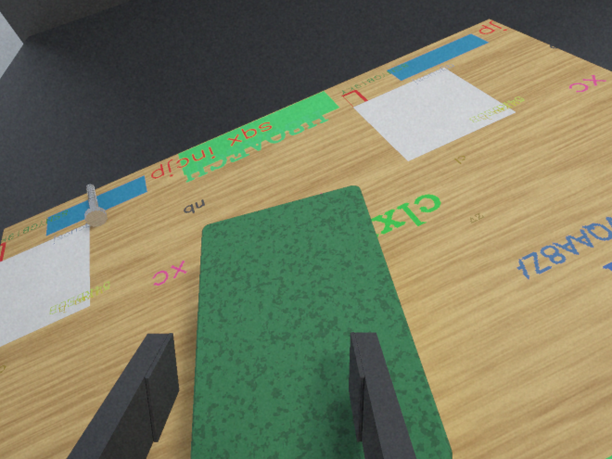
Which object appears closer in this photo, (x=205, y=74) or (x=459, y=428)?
(x=459, y=428)

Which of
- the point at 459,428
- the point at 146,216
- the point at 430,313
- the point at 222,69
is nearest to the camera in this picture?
the point at 459,428

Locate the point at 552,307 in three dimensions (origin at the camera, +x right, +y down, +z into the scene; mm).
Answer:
(90, 29, 158)

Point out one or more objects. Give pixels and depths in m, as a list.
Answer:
- bolt (95, 212): 0.246 m
- sponge (298, 343): 0.126 m

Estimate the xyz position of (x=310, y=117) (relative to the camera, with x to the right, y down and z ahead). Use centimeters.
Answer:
(0.3, -7.4, 27.8)

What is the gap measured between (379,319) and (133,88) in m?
0.344

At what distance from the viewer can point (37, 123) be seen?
0.375 metres

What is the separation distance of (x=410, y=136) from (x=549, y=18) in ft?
0.492

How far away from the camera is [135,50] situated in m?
0.440

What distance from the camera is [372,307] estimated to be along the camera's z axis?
0.128m

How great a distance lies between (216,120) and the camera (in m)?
0.306

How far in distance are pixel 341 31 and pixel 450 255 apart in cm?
24.9

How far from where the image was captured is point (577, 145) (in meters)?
0.208

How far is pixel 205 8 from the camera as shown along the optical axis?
476 millimetres

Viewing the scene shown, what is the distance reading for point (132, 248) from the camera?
0.765 feet

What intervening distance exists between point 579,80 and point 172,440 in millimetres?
272

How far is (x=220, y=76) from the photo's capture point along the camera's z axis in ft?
1.154

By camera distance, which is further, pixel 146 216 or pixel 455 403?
pixel 146 216
